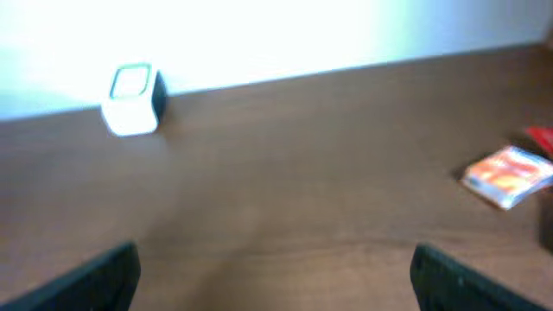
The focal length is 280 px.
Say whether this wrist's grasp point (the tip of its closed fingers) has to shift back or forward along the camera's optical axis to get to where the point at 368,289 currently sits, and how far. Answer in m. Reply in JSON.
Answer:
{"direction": "forward", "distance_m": 0.170}

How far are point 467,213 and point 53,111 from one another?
32.31 inches

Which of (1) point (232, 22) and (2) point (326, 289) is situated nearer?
(2) point (326, 289)

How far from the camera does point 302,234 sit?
1.050 ft

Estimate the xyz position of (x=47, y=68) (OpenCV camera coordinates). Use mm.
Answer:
(-475, -180, 583)

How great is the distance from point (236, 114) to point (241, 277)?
31.7 cm

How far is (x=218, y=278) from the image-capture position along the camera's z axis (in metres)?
0.293

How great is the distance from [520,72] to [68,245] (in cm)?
77.9

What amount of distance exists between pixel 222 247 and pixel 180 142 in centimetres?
23.3

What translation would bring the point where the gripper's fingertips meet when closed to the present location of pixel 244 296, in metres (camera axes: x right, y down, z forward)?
(-0.028, 0.106, 0.181)

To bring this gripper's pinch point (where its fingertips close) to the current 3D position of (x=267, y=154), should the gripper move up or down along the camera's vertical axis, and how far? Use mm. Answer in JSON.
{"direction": "up", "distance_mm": 35}

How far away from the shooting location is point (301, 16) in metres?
0.540

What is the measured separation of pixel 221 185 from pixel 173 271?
0.130 metres

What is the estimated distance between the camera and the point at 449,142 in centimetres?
40.0

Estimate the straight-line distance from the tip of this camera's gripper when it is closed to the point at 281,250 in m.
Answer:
0.225

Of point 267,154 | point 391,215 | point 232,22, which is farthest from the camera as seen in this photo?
point 232,22

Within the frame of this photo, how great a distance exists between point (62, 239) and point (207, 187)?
0.196 metres

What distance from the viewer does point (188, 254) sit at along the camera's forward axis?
32.0 centimetres

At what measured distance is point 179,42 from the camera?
0.561m

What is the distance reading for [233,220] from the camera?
348mm

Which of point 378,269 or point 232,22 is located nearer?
point 378,269

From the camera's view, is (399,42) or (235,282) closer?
(235,282)

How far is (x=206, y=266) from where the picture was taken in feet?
1.001

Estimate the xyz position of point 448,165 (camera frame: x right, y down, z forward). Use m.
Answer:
(0.231, 0.014, 0.368)

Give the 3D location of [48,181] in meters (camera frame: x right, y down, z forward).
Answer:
(-0.369, 0.045, 0.454)

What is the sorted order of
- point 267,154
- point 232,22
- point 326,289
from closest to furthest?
1. point 326,289
2. point 267,154
3. point 232,22

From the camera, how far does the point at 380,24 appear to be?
0.553 metres
